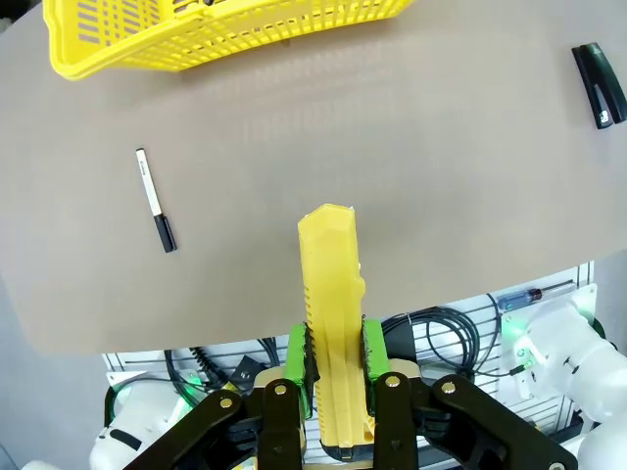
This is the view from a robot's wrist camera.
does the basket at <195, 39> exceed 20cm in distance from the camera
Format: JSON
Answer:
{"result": true}
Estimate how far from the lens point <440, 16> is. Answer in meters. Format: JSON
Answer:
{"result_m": 0.344}
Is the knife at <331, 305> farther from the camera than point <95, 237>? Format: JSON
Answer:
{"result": false}
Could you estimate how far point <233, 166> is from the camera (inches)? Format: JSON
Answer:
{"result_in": 15.9}
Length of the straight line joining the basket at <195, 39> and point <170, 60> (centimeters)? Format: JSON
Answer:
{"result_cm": 6.4}
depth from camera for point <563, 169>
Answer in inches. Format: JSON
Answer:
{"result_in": 15.2}
